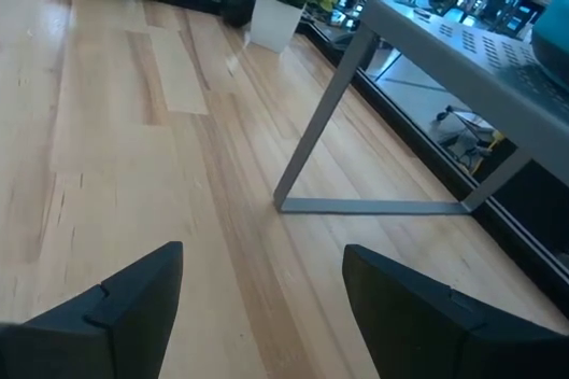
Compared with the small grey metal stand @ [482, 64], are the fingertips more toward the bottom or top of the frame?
bottom
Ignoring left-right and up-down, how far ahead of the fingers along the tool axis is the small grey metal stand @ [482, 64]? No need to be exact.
approximately 5cm
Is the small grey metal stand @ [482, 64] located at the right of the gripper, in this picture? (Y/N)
Y
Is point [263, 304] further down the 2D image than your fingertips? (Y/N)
Y
